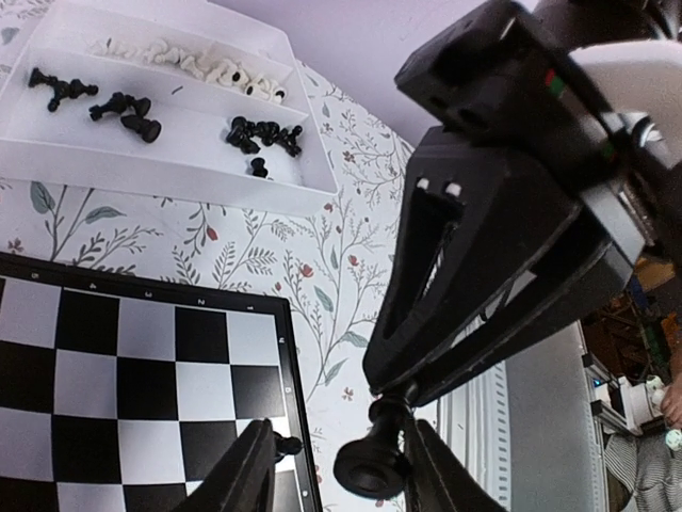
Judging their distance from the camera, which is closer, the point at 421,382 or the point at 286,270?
the point at 421,382

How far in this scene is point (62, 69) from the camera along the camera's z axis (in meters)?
0.201

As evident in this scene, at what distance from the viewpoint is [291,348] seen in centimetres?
22.1

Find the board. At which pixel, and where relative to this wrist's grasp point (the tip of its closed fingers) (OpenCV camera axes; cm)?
(118, 353), offset (-10.9, -0.1, 6.0)

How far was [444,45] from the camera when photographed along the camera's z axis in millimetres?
72

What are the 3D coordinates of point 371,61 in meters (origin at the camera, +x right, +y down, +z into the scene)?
(0.050, -0.286, 0.497)

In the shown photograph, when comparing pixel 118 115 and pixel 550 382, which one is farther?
pixel 550 382

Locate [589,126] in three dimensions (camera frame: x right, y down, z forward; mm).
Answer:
(58, -29, 67)

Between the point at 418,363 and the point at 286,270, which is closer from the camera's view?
the point at 418,363

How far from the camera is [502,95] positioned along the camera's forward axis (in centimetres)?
6.4

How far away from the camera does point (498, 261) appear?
7.8cm

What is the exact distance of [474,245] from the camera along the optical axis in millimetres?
78

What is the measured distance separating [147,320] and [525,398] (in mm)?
443

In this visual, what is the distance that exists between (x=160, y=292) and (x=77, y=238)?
65 mm

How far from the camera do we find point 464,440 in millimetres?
296

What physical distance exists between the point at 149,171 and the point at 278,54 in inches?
10.85

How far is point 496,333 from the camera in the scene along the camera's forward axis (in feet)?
0.292

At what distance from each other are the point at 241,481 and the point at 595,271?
0.321 feet

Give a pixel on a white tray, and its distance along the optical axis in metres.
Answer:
[161, 176], 0.211 metres
